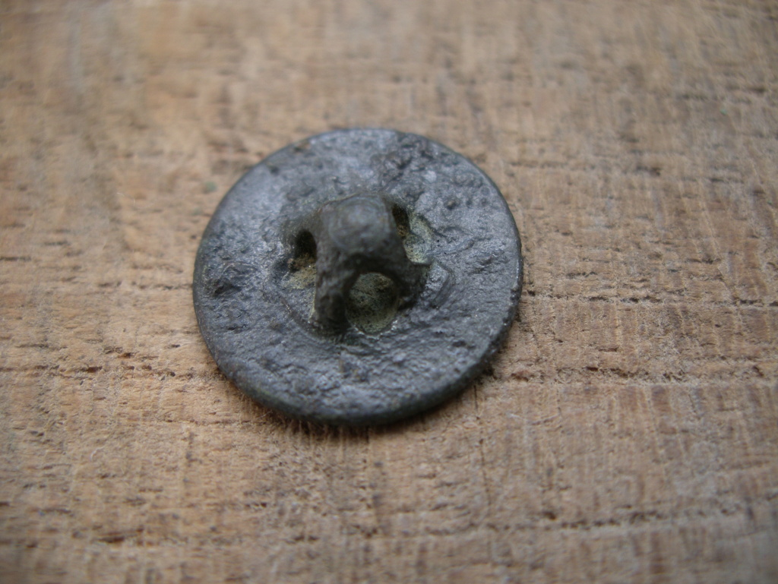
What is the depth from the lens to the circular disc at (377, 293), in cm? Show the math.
Edge pixels: (192, 275), (522, 275)
Actual size across the view ≈ 2.1 cm
Apparent size = 522 - 192 = 330 px
Focal length ≈ 830 px
Distance = focal length * actual size / apparent size = 830 * 2.1 / 330 = 5.3 cm
